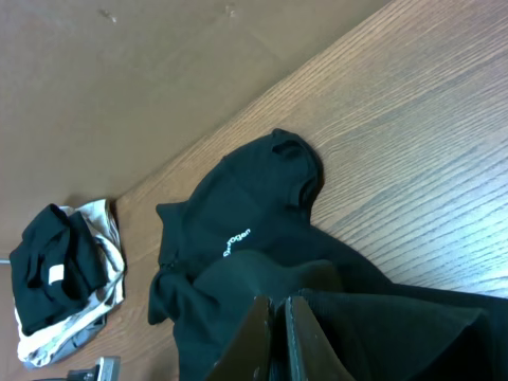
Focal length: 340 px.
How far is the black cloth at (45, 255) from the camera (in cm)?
65.3
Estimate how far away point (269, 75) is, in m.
0.57
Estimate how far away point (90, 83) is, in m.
0.48
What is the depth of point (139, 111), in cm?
55.6
